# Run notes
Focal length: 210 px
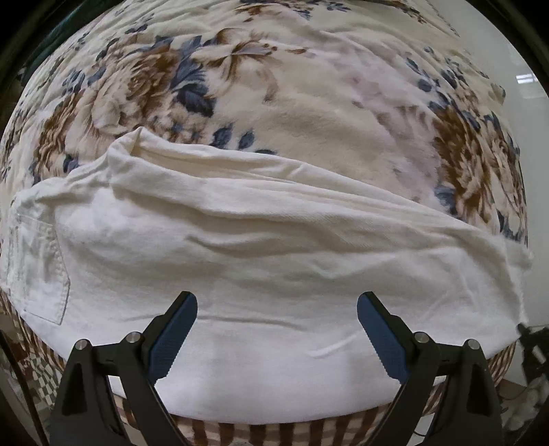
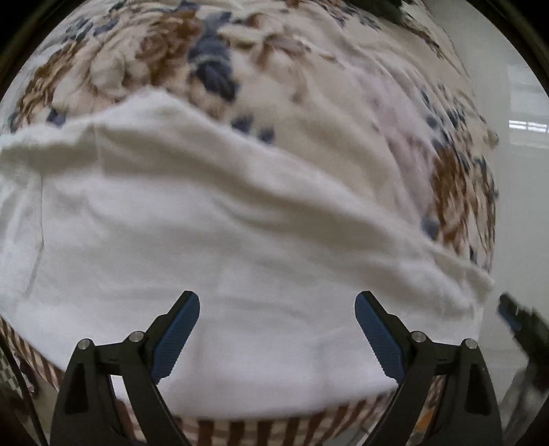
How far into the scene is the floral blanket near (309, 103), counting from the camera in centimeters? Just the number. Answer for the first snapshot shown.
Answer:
16.6
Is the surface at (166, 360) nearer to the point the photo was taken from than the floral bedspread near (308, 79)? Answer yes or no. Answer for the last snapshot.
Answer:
Yes
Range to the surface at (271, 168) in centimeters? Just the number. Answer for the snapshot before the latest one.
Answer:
15.8
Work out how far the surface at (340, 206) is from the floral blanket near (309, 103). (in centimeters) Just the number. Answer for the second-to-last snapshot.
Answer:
10.2
